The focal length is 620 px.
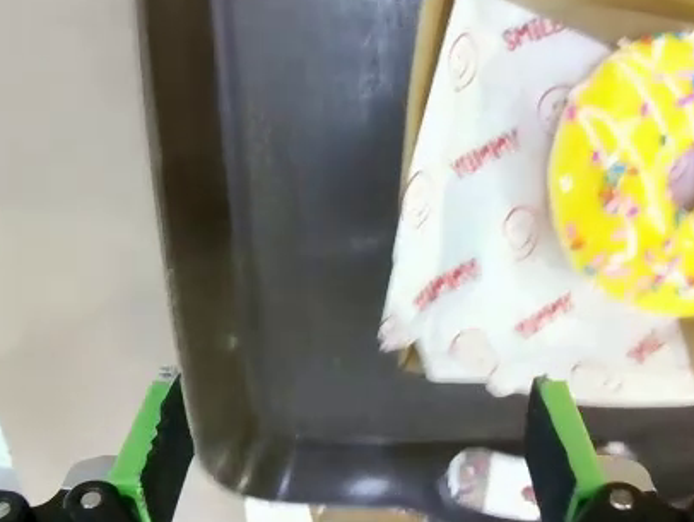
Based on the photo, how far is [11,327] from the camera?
1.598 feet

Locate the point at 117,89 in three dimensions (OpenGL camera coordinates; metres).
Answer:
(-0.165, 0.122, -0.411)

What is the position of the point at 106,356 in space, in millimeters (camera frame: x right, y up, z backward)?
(-202, -82, -492)

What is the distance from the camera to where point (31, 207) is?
1.464 feet

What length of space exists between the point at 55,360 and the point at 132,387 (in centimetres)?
7.4

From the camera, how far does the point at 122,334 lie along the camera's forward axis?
48.3cm

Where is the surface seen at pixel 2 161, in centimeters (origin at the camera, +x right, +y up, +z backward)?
(-27.3, 7.7, -43.4)

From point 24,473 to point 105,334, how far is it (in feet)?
0.71

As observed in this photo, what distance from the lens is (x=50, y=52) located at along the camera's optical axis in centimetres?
40.2

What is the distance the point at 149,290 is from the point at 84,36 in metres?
0.20

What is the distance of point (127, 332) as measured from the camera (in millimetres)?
482

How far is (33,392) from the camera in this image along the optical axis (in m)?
0.51

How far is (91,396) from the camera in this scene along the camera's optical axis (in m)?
0.51

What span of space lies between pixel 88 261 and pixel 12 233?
7.2 cm

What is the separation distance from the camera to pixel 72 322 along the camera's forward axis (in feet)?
1.58

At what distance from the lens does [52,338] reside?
489 mm
